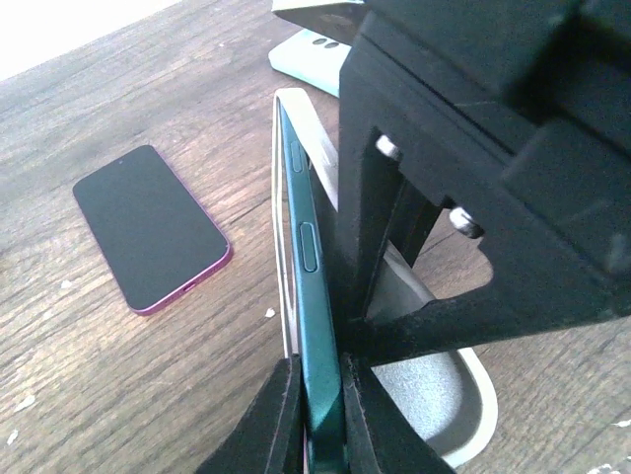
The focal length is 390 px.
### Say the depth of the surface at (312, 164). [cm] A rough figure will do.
About 12 cm.

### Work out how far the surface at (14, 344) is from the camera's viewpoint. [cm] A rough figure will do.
About 23 cm.

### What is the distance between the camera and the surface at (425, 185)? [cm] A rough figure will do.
About 7 cm.

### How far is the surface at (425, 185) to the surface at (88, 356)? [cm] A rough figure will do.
About 23 cm.

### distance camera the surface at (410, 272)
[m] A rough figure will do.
About 0.10 m.

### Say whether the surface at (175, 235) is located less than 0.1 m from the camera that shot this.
No.

